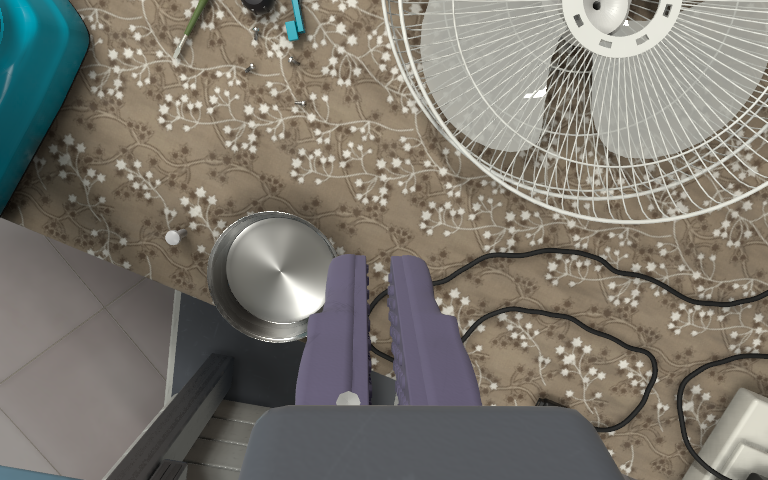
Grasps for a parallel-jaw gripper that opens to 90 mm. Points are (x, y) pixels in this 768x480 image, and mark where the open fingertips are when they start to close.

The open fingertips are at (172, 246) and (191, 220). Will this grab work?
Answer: Yes

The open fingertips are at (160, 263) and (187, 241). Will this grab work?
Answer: No

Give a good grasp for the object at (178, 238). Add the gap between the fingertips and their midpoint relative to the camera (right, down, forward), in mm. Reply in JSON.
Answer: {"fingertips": [[173, 219], [189, 248]], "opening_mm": 38, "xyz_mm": [-233, -7, 616]}

